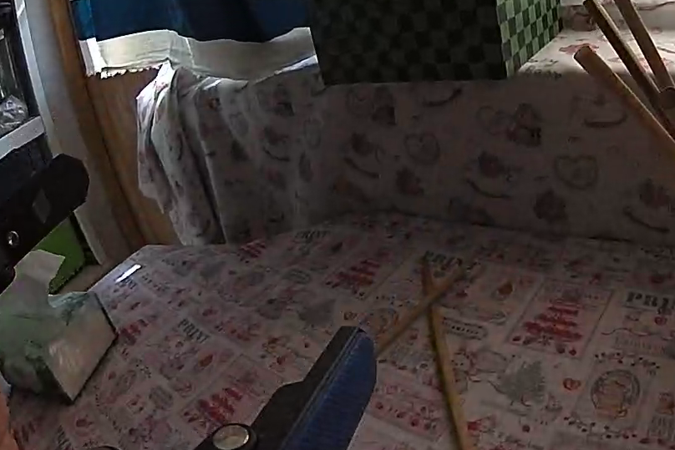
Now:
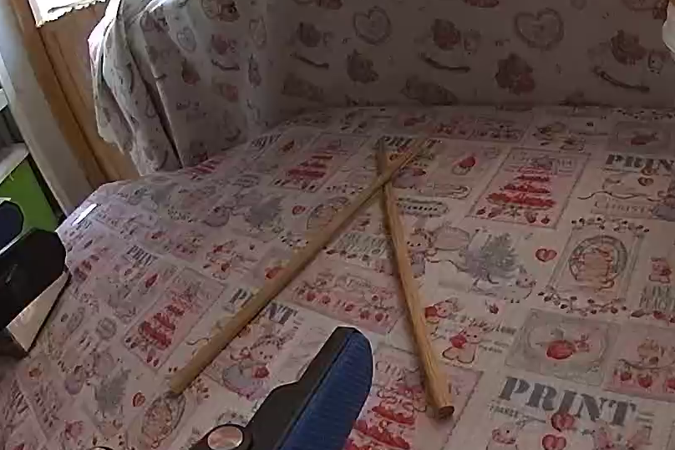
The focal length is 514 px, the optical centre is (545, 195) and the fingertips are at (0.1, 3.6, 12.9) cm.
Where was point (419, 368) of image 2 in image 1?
out of view
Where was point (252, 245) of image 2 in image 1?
[307, 343]
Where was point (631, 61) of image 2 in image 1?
[655, 205]
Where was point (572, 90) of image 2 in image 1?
[601, 227]
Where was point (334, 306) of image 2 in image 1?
[387, 412]
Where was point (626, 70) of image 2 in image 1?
[651, 213]
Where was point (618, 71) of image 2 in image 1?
[643, 213]
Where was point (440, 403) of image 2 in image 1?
out of view
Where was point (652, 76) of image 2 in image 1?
[673, 220]
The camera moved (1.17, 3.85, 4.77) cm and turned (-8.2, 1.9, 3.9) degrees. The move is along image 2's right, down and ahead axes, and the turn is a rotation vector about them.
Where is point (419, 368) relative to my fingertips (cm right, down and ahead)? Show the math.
Same point in image 1: out of view, so can't triangulate
Depth ≈ 21.1 cm
Right of the camera ≈ -5.5 cm
Down from the camera ≈ 7.5 cm
Offset = (right, down, depth) − fingertips = (-5.5, 7.5, 21.1) − (0.1, 3.6, 12.9) = (-5.6, 3.9, 8.2) cm
Between the fingers? no
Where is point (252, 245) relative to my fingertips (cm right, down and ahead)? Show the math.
Same point in image 1: (307, 343)
Lens distortion: too large to triangulate
Depth ≈ 29.5 cm
Right of the camera ≈ -19.2 cm
Down from the camera ≈ 3.2 cm
Offset = (right, down, depth) − fingertips = (-19.2, 3.2, 29.5) − (0.1, 3.6, 12.9) = (-19.3, -0.4, 16.6) cm
Between the fingers? no
